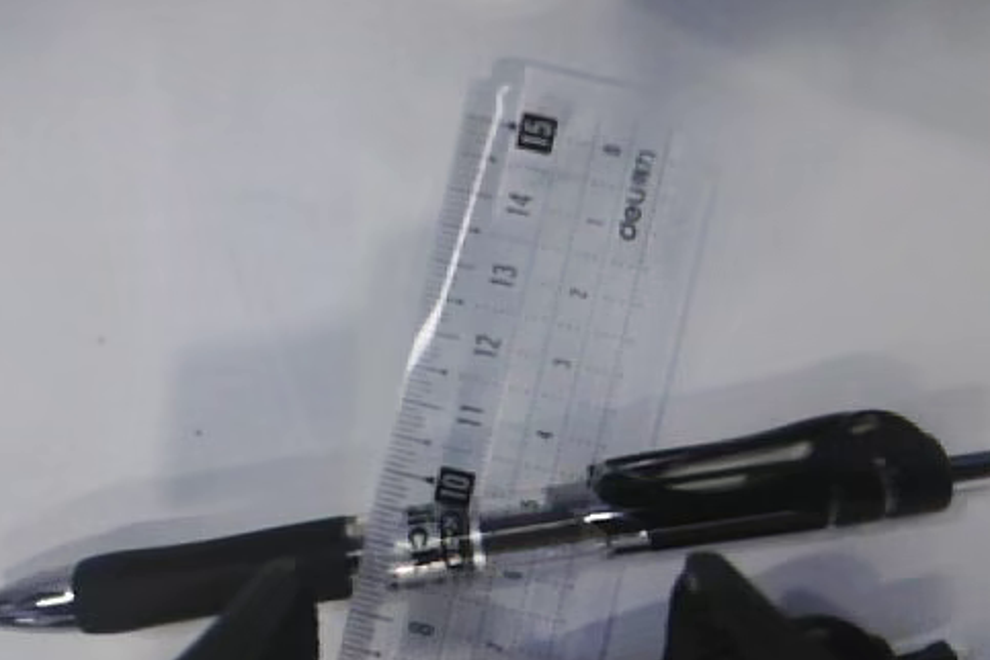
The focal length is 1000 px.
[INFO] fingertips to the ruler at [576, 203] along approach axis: 0.048 meters.
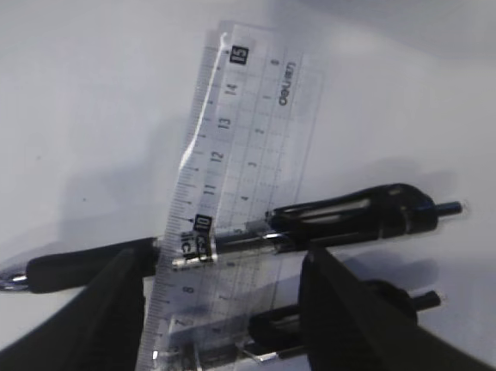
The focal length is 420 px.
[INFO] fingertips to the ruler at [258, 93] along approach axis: 0.034 meters.
